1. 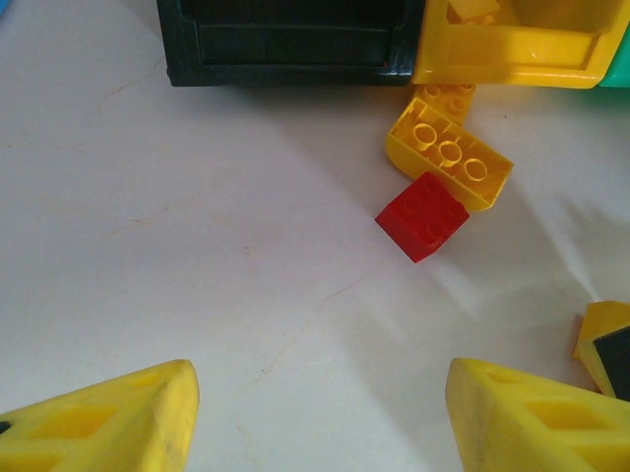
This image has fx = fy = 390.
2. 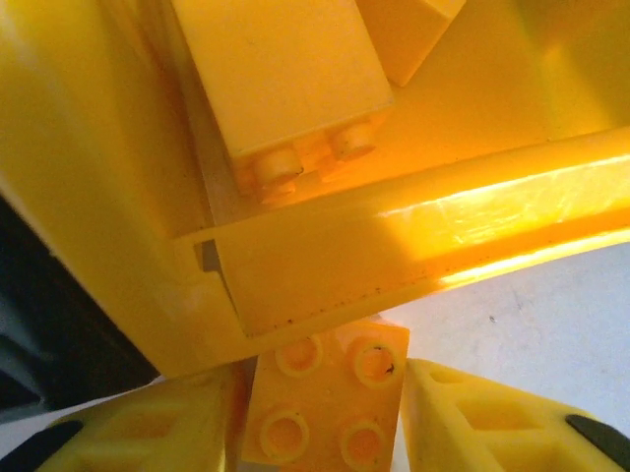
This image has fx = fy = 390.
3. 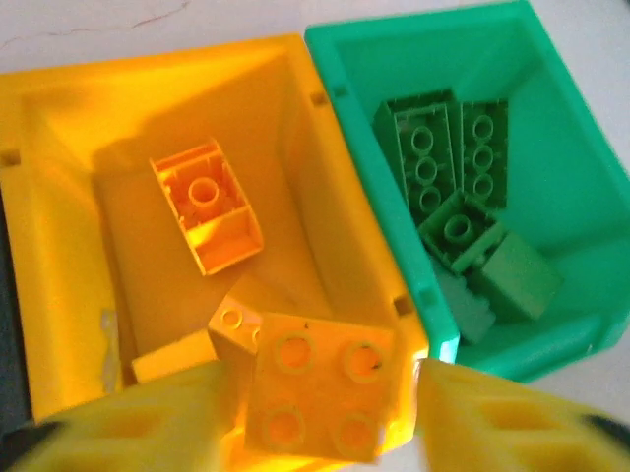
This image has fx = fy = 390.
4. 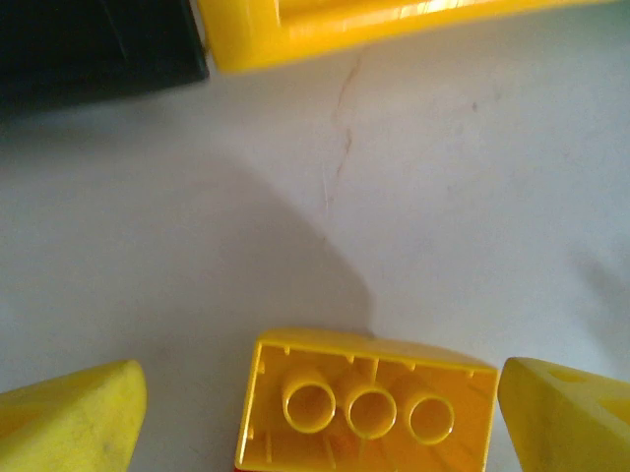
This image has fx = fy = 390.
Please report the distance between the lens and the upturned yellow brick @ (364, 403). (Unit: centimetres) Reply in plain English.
I'd estimate 9.3 cm.
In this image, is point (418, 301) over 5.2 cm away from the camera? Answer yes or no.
Yes
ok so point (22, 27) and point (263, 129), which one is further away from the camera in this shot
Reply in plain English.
Point (263, 129) is the farther one.
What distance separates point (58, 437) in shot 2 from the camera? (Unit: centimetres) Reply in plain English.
Looks like 6.0 cm.
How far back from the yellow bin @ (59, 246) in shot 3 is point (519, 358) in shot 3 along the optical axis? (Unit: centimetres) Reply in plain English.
Point (519, 358) in shot 3 is 4.1 cm farther back.
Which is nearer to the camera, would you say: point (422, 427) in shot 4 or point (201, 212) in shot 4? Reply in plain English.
That would be point (422, 427) in shot 4.
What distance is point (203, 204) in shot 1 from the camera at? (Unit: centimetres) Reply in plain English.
It's 18.9 cm away.
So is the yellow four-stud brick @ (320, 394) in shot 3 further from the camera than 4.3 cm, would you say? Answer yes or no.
Yes
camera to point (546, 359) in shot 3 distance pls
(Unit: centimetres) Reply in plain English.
Point (546, 359) in shot 3 sits about 18.1 cm away.
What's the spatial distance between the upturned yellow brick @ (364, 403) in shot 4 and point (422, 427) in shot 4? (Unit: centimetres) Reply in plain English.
It's about 1.4 cm.
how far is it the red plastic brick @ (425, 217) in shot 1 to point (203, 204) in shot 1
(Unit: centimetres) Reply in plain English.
Approximately 10.8 cm.
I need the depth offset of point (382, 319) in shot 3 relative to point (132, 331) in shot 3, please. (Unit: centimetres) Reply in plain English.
About -4.1 cm.
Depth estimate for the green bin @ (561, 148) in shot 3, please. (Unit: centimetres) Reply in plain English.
Somewhere near 18.7 cm.
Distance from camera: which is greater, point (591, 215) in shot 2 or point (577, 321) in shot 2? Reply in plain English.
Point (577, 321) in shot 2 is further.
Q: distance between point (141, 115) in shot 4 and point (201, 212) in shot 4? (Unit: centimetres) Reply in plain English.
About 3.3 cm, straight-line.
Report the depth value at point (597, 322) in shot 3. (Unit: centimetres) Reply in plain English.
That's 18.7 cm.
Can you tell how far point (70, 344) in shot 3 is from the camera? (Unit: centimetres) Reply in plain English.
Depth: 12.0 cm.
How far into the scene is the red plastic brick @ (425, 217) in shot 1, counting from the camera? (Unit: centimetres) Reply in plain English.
Close to 18.5 cm.
